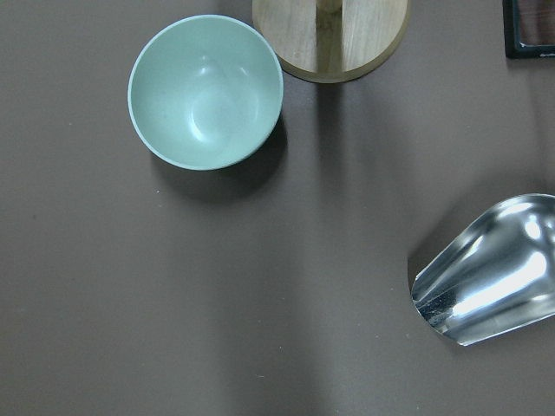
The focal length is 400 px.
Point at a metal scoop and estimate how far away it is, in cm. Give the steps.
Location: (488, 286)
Edges: (474, 221), (512, 330)
Span in the image = √((512 - 474)² + (330 - 221)²) = 115 px
True span ≈ 9.5 cm
Depth = focal length × true span / span in the image = 400 × 9.5 / 115 = 33.0 cm
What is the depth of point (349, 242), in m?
0.372
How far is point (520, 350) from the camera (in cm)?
34.8
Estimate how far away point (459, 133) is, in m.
0.369
